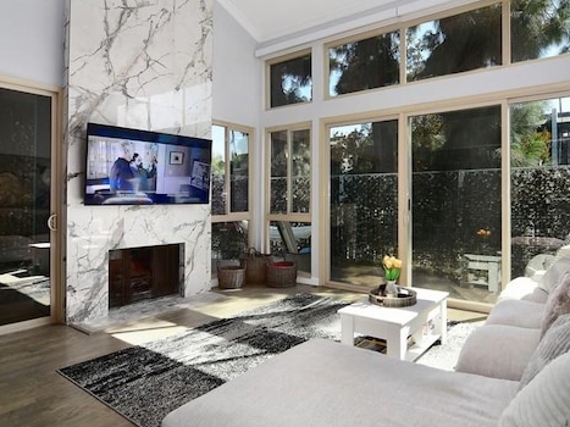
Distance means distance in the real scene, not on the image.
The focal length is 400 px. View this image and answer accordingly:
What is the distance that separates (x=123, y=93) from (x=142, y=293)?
2225mm

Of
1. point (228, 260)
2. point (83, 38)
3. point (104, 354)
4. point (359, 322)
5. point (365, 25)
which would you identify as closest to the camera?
point (359, 322)

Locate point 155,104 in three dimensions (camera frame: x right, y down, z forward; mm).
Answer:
(-1427, -1227, 4550)

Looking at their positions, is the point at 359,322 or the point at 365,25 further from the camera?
the point at 365,25

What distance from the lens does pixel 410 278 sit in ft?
15.0

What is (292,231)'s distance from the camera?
5.78m

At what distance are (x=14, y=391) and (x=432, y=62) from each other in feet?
15.3

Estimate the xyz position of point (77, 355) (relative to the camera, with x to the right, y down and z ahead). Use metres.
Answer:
(-1.56, 1.08, 3.24)

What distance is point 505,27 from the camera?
3754 mm

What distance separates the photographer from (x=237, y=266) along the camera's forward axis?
567 cm

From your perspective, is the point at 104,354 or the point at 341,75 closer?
the point at 104,354

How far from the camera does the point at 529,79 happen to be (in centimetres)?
359

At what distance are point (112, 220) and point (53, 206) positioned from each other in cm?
52

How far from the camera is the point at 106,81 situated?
4.14 m

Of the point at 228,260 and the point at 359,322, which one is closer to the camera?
the point at 359,322

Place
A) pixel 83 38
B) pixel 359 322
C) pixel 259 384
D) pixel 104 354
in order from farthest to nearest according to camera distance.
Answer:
pixel 83 38
pixel 104 354
pixel 359 322
pixel 259 384

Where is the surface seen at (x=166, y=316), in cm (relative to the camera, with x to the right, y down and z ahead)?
(-117, 103, 417)

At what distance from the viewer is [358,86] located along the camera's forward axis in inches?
196

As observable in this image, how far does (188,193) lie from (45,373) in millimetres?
2374

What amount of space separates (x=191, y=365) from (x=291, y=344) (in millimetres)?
783

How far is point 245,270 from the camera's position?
556 centimetres

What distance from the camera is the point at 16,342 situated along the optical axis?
3.53 metres

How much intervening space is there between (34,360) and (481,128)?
14.6ft
